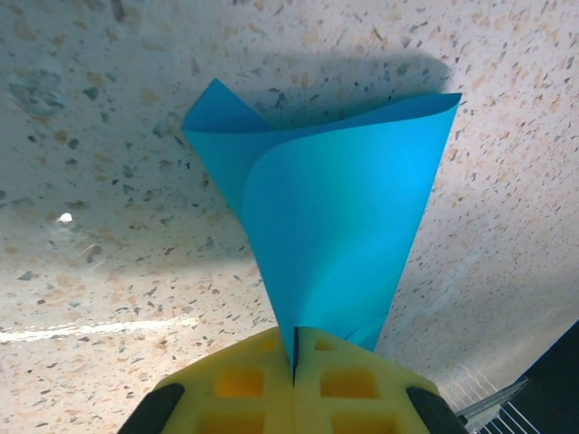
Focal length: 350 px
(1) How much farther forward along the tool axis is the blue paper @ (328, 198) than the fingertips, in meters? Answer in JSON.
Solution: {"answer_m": 0.020}
